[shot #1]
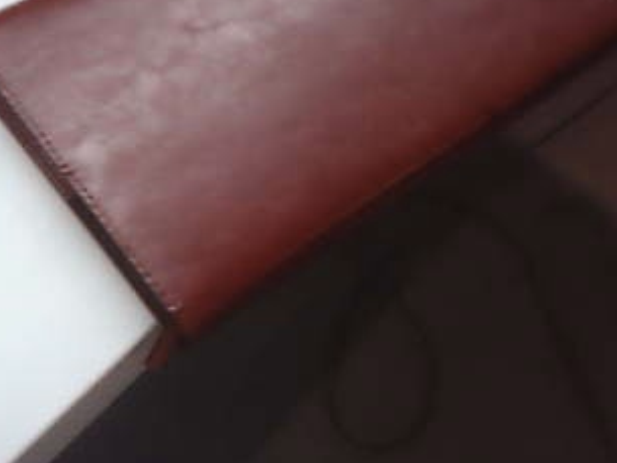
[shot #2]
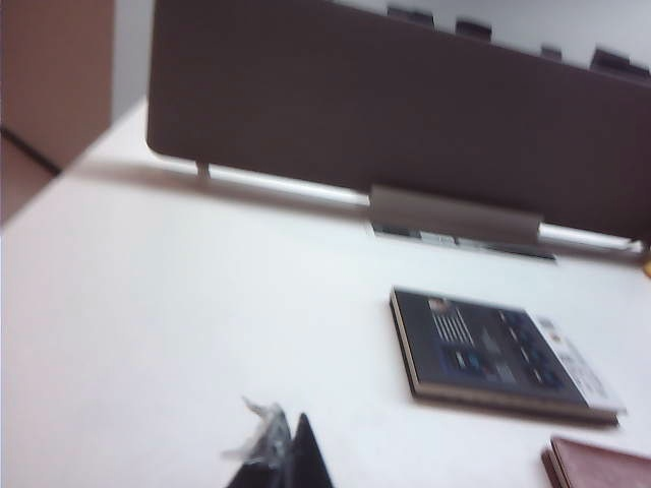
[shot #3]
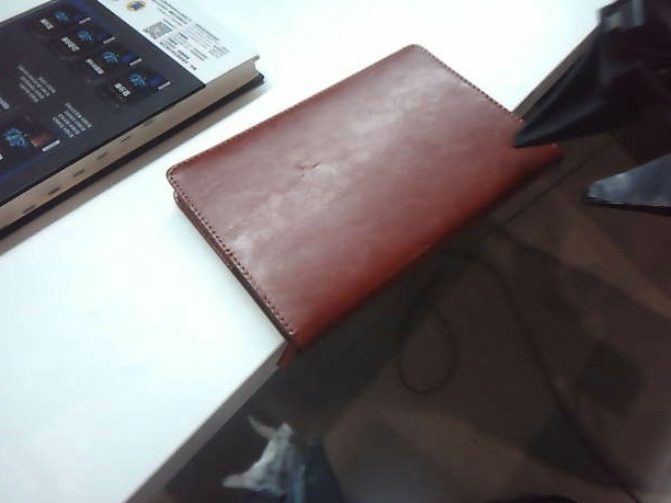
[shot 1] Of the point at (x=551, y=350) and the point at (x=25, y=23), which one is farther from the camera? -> The point at (x=551, y=350) sits farther back.
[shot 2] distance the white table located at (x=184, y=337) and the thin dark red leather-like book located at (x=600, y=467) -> Straight line: 420mm.
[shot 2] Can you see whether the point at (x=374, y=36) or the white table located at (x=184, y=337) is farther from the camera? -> The point at (x=374, y=36) is more distant.
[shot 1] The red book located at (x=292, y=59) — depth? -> Its depth is about 332mm.
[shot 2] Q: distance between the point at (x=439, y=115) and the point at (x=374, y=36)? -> It comes to 180mm.
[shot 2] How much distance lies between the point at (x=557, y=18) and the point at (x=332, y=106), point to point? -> approx 1614mm
